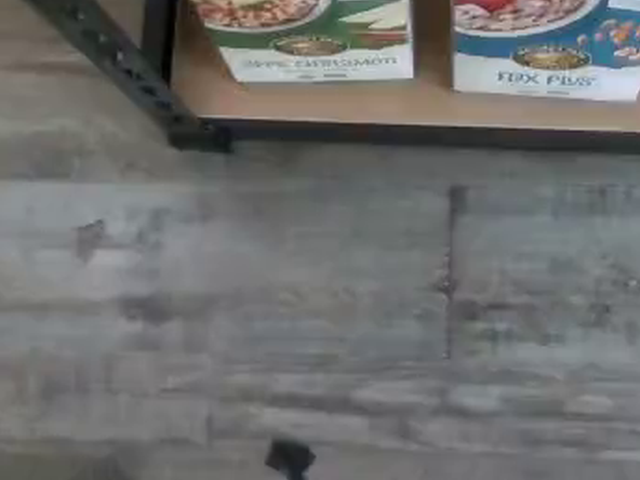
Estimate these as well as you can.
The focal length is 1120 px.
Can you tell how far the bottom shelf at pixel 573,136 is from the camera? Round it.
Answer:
31 in
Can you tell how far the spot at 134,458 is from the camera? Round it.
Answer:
34 in
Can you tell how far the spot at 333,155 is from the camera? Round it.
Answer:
34 in
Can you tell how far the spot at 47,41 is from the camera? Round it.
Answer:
36 in
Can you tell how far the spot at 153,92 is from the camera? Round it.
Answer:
29 in
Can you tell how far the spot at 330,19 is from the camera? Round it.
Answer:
26 in
